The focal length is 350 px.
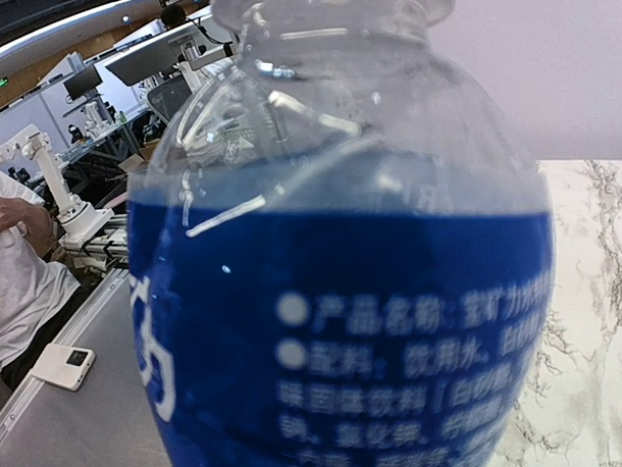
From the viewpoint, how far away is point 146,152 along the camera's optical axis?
9.093 ft

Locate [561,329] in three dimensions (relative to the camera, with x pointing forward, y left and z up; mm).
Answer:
(300, -266, -103)

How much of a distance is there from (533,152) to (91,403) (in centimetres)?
86.7

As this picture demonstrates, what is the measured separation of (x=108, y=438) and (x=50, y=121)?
329.4cm

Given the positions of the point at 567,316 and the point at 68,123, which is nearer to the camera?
the point at 567,316

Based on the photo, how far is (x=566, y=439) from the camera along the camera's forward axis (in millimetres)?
215

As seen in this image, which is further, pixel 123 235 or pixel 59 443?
pixel 123 235

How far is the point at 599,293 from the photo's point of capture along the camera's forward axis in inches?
12.19

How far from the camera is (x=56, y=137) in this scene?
258.8 centimetres

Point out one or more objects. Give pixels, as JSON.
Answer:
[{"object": "blue-label bottle", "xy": [341, 322]}]

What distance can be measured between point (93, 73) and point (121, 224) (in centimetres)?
265.4

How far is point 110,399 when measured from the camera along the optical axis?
1.331 feet

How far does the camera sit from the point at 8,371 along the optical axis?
2.031ft

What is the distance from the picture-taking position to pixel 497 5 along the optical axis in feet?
1.458

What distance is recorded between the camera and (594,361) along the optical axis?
0.257 meters

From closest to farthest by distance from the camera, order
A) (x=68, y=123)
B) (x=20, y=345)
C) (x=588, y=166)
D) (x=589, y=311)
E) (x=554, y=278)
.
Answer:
(x=589, y=311) → (x=554, y=278) → (x=588, y=166) → (x=20, y=345) → (x=68, y=123)

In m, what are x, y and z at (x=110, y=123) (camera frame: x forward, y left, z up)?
(2.706, 1.798, 0.982)

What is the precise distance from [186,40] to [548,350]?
975 mm
